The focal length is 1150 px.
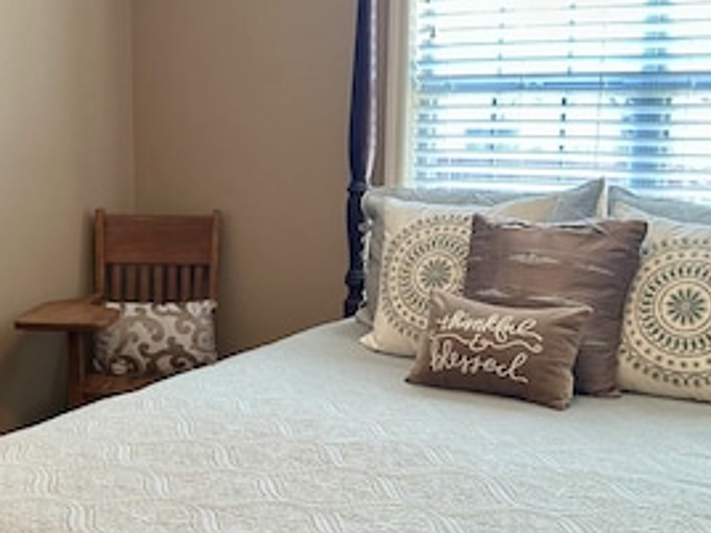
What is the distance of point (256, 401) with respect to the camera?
2.38 m

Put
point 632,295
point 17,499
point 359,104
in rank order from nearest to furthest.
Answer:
point 17,499
point 632,295
point 359,104

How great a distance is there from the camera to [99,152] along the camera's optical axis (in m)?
3.78

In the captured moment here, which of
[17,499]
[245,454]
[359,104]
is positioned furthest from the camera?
[359,104]

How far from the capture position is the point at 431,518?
1739 millimetres

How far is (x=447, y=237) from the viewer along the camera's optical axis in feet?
9.58

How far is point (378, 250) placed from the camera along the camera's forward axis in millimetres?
3106

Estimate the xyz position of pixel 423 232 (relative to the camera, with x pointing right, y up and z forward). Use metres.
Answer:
(0.17, 0.09, 2.95)

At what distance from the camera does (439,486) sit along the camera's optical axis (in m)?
1.89

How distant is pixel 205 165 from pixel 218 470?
199cm

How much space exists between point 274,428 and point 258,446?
125 millimetres

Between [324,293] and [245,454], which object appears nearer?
[245,454]

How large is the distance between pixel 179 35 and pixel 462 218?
1.35 metres

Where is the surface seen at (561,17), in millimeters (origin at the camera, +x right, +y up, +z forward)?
(562, 689, 3291)

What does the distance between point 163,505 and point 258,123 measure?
2112 millimetres

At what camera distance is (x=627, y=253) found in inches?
105

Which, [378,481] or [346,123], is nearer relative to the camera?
[378,481]

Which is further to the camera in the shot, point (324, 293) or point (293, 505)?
point (324, 293)

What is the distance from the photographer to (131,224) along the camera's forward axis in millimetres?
3759

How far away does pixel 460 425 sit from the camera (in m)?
2.27

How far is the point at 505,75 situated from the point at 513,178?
0.30 metres

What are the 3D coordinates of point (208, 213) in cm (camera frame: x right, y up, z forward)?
(-49, 17, 379)

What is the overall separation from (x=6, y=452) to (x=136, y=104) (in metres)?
2.13
